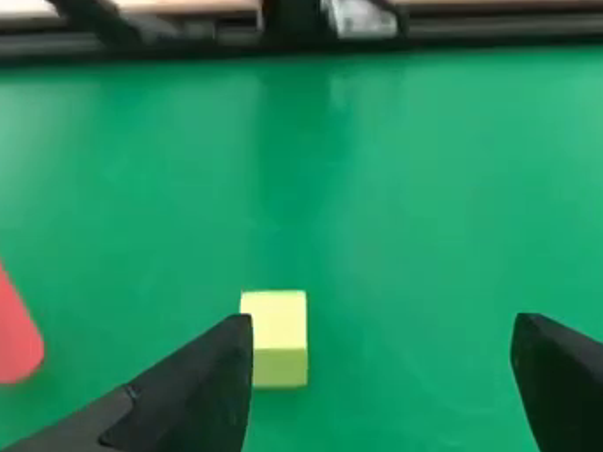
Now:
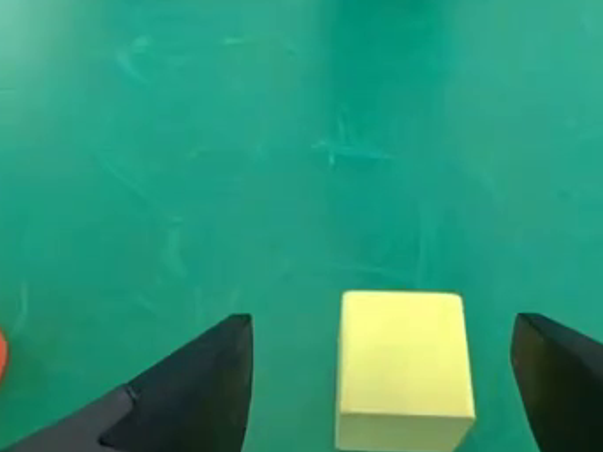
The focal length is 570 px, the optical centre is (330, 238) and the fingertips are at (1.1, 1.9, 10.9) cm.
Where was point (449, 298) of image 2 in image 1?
[297, 292]
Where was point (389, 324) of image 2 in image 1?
[264, 306]
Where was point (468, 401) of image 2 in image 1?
[303, 341]
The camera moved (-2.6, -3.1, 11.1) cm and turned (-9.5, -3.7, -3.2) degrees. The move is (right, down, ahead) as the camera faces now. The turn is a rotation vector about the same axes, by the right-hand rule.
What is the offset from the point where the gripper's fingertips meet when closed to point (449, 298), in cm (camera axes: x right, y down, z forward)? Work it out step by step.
In image 1: (297, 292)
Lens distortion: small
Without the rotation = (297, 292) rotated by (9.5, 3.7, 3.2) degrees = (334, 196)
Parallax in x = 334 − 449 = -115 px
Pixels from centre = 334 − 330 = 4 px
Depth = (focal length × move right − pixels from centre × move ahead) / parallax = (570 × (-2.6) − 4 × 11.1) / (-115) = (-1482 − 44.4) / (-115) = -1526.4 / (-115) = 13.3 cm
Right of the camera = (x − centre x) × depth / focal length = (449 − 330) × 13.3 / 570 = 2.8 cm
Down from the camera = (y − centre y) × depth / focal length = (298 − 238) × 13.3 / 570 = 1.4 cm
From the fingertips = (right, down, depth) − fingertips = (2.8, 1.4, 13.3) − (1.1, 1.9, 10.9) = (1.7, -0.5, 2.4) cm
Is that point where the fingertips would close? no
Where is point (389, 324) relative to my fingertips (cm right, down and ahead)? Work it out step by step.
In image 1: (264, 306)
Lens distortion: small
Without the rotation = (264, 306) rotated by (9.5, 3.7, 3.2) degrees = (300, 208)
Parallax in y = 208 − 324 = -116 px
Pixels from centre = 208 − 238 = -30 px
Depth = (focal length × move down − pixels from centre × move ahead) / parallax = (570 × (-3.1) − (-30) × 11.1) / (-116) = (-1767 − (-333)) / (-116) = -1434 / (-116) = 12.4 cm
Right of the camera = (x − centre x) × depth / focal length = (389 − 330) × 12.4 / 570 = 1.3 cm
Down from the camera = (y − centre y) × depth / focal length = (324 − 238) × 12.4 / 570 = 1.9 cm
From the fingertips = (right, down, depth) − fingertips = (1.3, 1.9, 12.4) − (1.1, 1.9, 10.9) = (0.2, 0.0, 1.5) cm
Is that point where the fingertips would close? maybe
